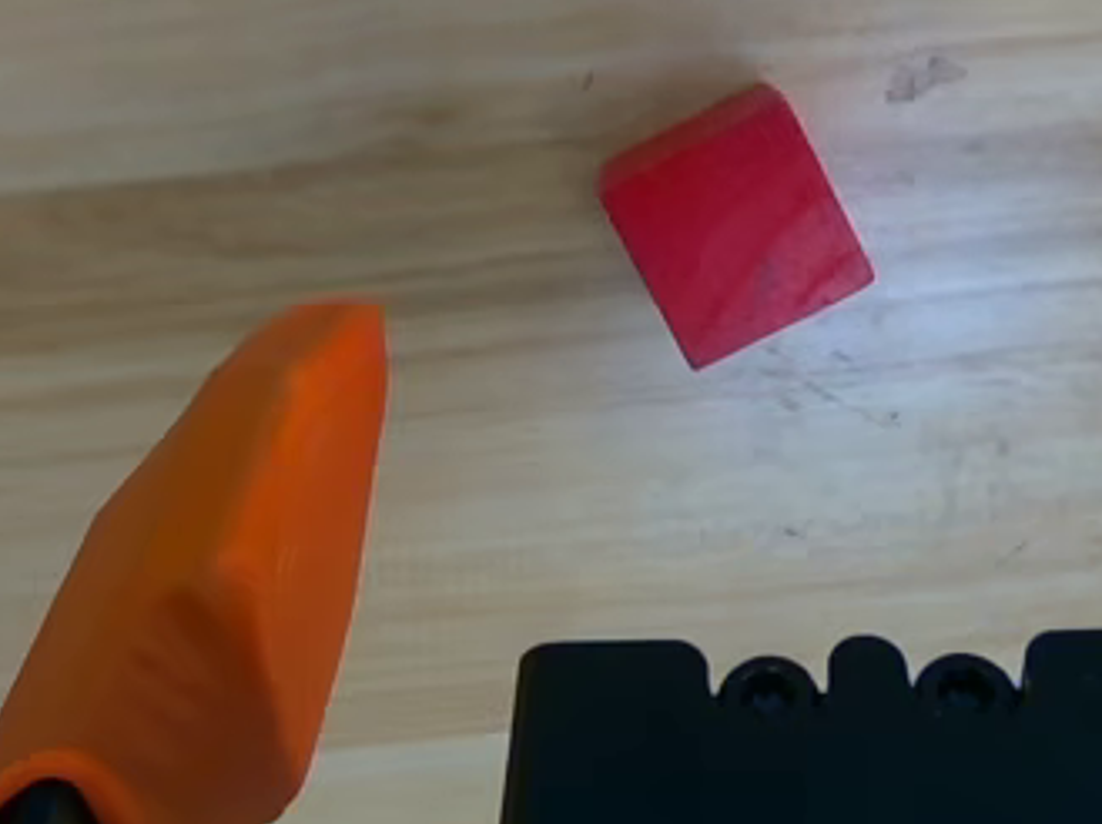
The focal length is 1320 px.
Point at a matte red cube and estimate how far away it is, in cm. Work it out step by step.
Pixel: (725, 216)
Edge pixels: (641, 272), (827, 179)
Span in the image = sqrt((827 - 641)**2 + (272 - 179)**2) = 208 px
Physical span ~ 3.9 cm
Depth = focal length * physical span / span in the image = 1320 * 3.9 / 208 = 24.8 cm
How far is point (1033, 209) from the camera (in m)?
0.290
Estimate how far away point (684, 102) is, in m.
0.282
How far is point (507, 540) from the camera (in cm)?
30.2
